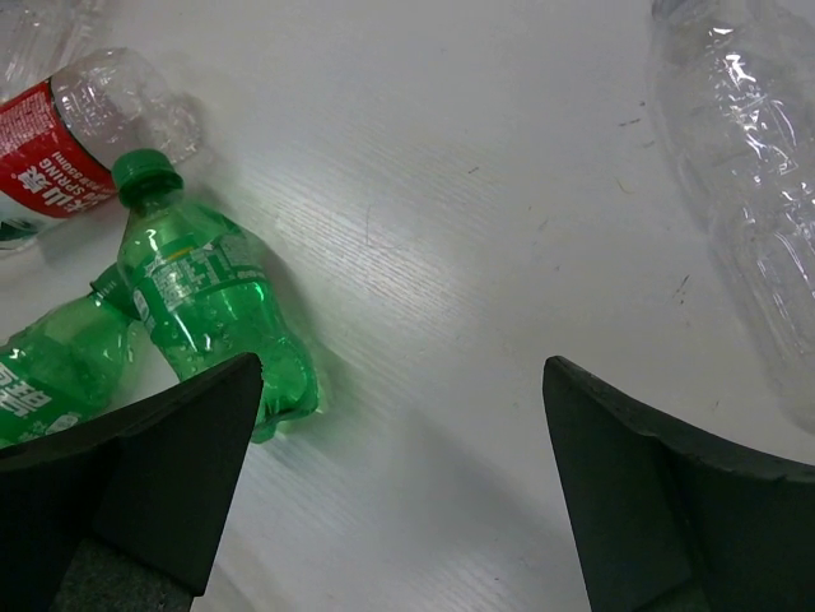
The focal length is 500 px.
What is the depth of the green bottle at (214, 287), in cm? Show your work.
Actual size ≈ 5.7 cm
Edge pixels: (145, 323), (259, 264)
Apparent size = sqrt((259 - 145)^2 + (323 - 264)^2) = 128 px
Distance = focal length * actual size / apparent size = 500 * 5.7 / 128 = 22.3 cm
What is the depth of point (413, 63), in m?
0.275
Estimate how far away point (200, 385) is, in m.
0.115
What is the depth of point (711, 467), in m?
0.068
